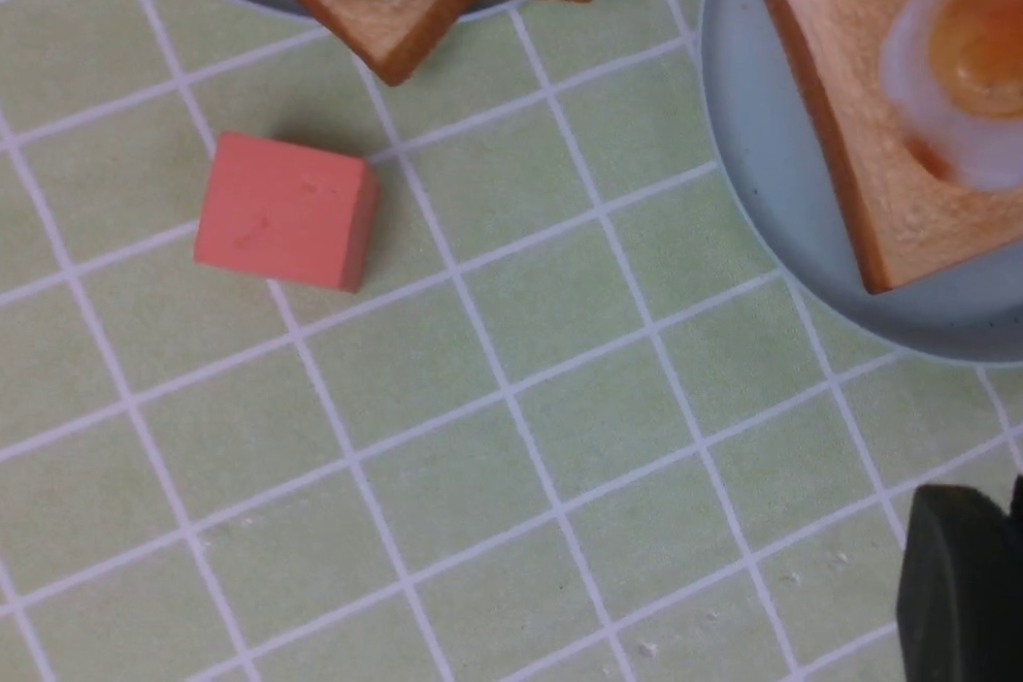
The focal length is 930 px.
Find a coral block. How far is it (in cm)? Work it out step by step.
Position in the image: (292, 193)
Edge pixels: (274, 278), (302, 147)
Size in the image = sqrt((302 - 274)^2 + (278 - 147)^2) = 134 px
True size ≈ 3.4 cm
Depth = focal length * true size / size in the image = 930 * 3.4 / 134 = 23.6 cm
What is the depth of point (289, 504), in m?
0.266
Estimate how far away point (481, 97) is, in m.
0.285
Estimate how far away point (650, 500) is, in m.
0.287
